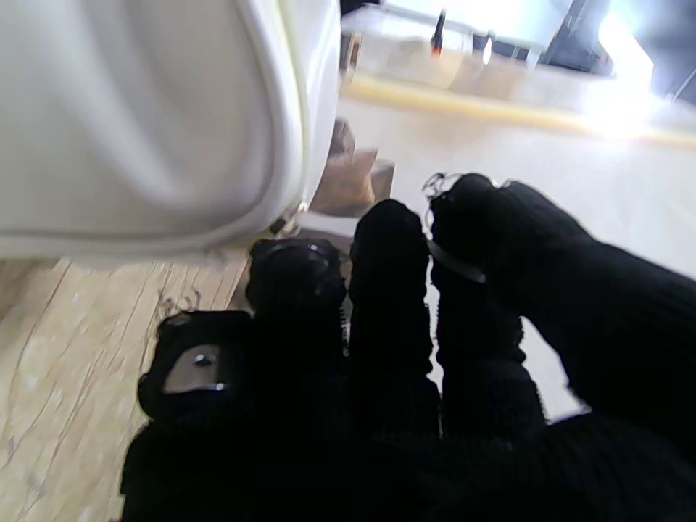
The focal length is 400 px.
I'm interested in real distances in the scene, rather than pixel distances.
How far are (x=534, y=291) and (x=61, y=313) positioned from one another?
0.279 m

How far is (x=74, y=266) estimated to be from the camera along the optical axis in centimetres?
25.5

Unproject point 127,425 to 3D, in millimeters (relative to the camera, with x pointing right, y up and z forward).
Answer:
(-200, -149, 371)

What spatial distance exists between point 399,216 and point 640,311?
6.0 cm

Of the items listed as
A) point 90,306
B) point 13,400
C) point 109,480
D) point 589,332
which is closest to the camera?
point 589,332

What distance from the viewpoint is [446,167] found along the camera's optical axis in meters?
0.894

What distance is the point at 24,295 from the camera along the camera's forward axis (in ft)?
0.720

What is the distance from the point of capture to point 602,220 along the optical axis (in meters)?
0.800

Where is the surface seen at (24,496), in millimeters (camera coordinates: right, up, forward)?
(-199, -145, 253)

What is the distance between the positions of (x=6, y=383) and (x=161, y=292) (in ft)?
0.539

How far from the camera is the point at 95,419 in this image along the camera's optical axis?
0.317m

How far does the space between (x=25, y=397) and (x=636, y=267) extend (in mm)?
300

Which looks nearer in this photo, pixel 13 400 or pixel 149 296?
pixel 13 400

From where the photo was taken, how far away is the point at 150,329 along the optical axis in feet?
1.237

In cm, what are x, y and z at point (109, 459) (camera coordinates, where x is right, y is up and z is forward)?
(-20.4, -17.1, 35.1)

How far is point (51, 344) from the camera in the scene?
248 millimetres

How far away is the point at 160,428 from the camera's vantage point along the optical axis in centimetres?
7.0

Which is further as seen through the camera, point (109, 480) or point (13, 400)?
point (109, 480)

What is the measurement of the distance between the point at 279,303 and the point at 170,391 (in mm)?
25

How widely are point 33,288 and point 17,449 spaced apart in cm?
9.7

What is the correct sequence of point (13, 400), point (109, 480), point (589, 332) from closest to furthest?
point (589, 332) < point (13, 400) < point (109, 480)

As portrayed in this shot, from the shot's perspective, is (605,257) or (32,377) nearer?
(605,257)

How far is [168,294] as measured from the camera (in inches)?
15.65
